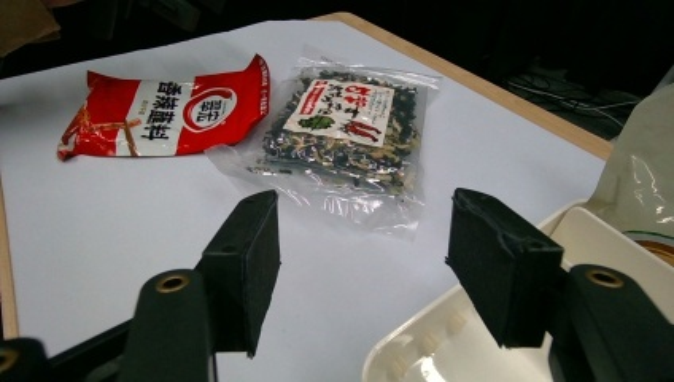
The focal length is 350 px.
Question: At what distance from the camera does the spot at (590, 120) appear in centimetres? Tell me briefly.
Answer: That's 161.5 cm.

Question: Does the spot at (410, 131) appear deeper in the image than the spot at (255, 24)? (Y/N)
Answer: N

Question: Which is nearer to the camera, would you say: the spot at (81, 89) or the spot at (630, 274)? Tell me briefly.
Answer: That would be the spot at (630, 274).

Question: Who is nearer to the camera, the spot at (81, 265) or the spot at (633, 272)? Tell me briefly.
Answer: That's the spot at (633, 272).

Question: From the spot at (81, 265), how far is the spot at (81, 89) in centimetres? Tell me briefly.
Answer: roughly 27.9 cm

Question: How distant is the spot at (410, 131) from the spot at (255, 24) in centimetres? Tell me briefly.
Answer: It comes to 38.1 cm.

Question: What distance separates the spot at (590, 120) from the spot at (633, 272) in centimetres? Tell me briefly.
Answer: Just about 177.3 cm.

